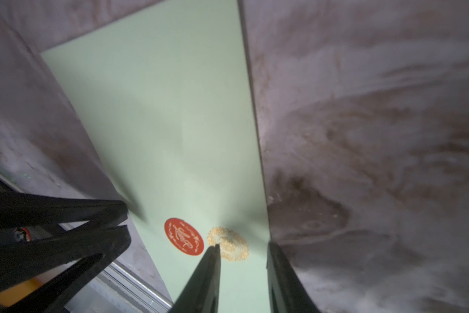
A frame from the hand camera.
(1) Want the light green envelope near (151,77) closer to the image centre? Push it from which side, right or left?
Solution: Left
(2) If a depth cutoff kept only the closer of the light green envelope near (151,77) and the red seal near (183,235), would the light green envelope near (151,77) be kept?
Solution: Yes
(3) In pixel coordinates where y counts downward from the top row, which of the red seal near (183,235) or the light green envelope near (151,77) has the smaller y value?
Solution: The light green envelope
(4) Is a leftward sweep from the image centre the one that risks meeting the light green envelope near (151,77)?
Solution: Yes
